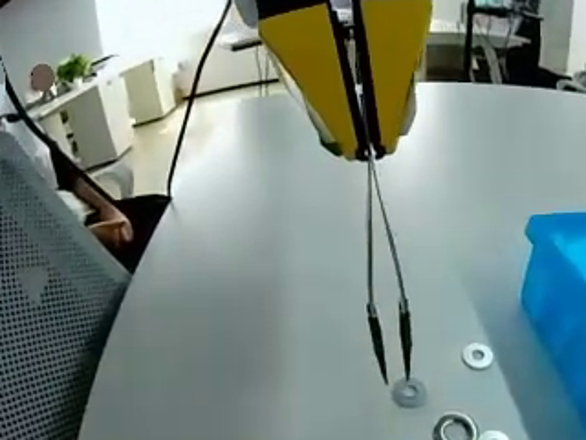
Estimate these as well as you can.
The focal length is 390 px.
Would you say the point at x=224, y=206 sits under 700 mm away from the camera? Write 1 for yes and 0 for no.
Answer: 1
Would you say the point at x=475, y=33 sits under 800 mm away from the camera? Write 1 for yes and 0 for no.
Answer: 0
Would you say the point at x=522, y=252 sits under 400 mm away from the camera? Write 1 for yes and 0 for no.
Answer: 1
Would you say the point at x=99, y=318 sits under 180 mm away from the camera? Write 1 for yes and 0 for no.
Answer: 0
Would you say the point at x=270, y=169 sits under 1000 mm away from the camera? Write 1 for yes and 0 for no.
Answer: 1
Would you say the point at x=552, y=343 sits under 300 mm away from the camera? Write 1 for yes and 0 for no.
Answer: 1
